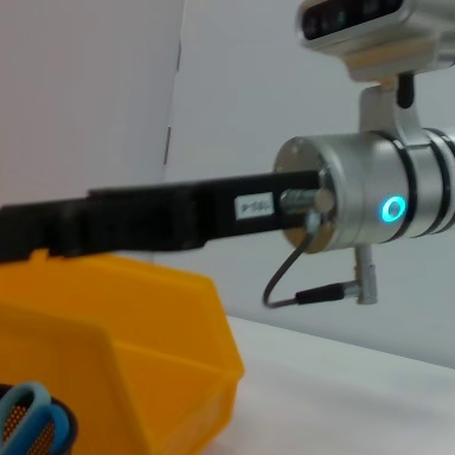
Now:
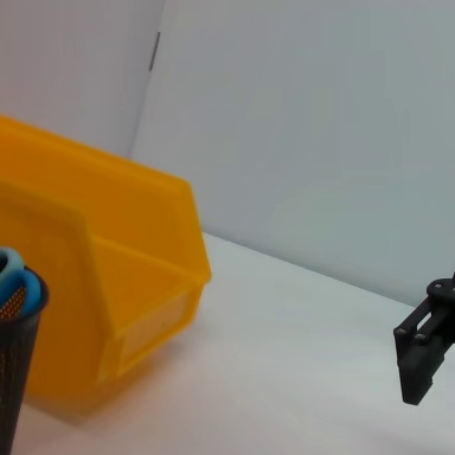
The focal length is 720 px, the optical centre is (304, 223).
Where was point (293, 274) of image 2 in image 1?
[329, 350]
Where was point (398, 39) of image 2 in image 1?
hidden
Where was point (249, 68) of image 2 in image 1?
[261, 150]
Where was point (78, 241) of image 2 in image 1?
[105, 359]
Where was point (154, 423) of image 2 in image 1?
out of view
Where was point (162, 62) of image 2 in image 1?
[176, 155]
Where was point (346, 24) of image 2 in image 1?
[350, 95]
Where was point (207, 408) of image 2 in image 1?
out of view
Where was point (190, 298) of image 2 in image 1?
[225, 396]
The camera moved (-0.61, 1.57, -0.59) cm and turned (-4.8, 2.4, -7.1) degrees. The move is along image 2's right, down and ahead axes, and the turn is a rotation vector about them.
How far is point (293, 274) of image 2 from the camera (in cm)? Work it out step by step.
In image 1: (329, 350)
Lens distortion: small
Corrected for the turn = (329, 350) rotated by (4.8, -2.4, 7.1) degrees = (287, 289)
Shift in y = 289 - 274 = 15 px
Pixels from centre = 289 - 223 = 66 px
Depth = (focal length × move down - pixels from centre × move ahead) / shift = (720 × 1.57 - 66 × (-0.59)) / 15 = (1130.4 - (-38.94)) / 15 = 1169.34 / 15 = 78.0 cm
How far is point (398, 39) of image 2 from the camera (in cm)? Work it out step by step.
In image 1: hidden, so can't triangulate
Depth ≈ 76.8 cm
